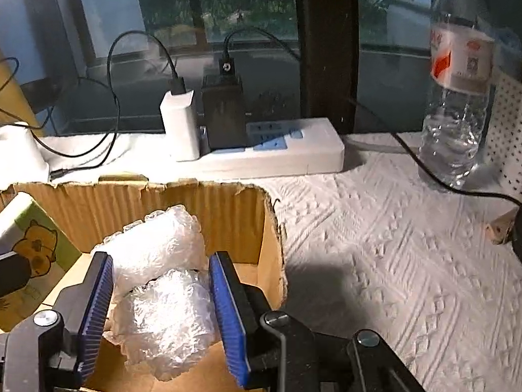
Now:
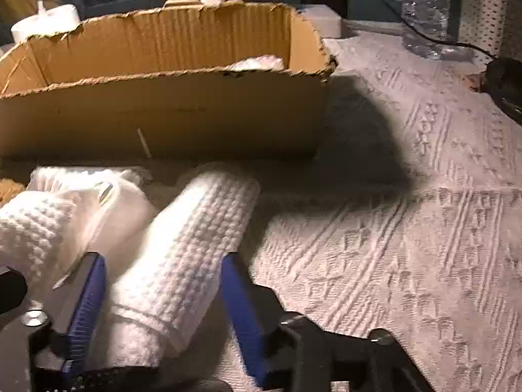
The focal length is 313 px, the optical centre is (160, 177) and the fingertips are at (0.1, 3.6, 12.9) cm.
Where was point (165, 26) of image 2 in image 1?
[101, 201]
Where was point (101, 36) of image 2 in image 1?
[33, 201]
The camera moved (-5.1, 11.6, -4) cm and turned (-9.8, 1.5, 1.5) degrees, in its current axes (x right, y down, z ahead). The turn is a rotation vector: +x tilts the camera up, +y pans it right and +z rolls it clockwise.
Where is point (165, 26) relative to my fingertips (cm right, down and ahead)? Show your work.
Match in image 1: (101, 201)
Lens distortion: too large to triangulate
Depth by eye ~ 25.5 cm
Right of the camera ~ 0.4 cm
Down from the camera ~ -13.4 cm
Offset = (right, down, depth) - fingertips = (0.4, -13.4, 25.5) - (0.1, 3.6, 12.9) = (0.3, -17.0, 12.6) cm
Would closing now pinch that exact spot? no
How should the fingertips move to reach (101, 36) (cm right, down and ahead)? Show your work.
Match in image 1: (33, 201)
Lens distortion: too large to triangulate
Depth by eye ~ 27.2 cm
Right of the camera ~ -5.7 cm
Down from the camera ~ -13.3 cm
Offset = (right, down, depth) - fingertips = (-5.7, -13.3, 27.2) - (0.1, 3.6, 12.9) = (-5.8, -16.9, 14.3) cm
Would closing now pinch that exact spot? no
